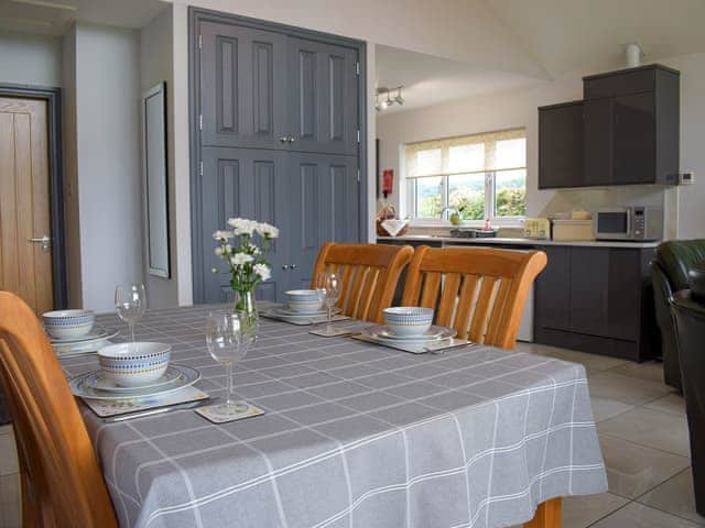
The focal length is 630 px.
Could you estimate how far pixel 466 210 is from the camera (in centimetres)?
664

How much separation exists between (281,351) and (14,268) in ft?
12.1

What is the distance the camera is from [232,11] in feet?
12.3

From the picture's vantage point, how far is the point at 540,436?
1.25 metres

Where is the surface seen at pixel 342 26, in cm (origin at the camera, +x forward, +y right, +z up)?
(423, -7, 158)

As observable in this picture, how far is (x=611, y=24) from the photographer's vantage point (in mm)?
4832

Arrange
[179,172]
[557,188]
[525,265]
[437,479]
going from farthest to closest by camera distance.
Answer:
[557,188], [179,172], [525,265], [437,479]

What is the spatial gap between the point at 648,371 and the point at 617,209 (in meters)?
1.28

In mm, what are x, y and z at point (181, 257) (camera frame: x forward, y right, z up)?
(3654, -987, 35)

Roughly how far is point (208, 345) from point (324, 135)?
331 cm

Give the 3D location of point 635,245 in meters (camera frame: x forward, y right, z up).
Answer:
(4.45, 1.98, 0.13)

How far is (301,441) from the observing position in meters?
0.94

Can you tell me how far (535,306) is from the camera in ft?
16.9

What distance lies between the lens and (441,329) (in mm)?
1698

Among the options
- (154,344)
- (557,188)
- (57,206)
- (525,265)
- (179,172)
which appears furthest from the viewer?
(557,188)

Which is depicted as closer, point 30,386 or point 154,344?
point 30,386

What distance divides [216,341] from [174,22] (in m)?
3.02

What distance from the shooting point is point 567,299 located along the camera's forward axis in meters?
4.90

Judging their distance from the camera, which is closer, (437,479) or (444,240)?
(437,479)

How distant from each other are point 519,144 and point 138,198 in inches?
142

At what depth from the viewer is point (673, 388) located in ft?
12.5

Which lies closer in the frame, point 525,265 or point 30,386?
point 30,386

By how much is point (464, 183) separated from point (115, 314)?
5.02 m
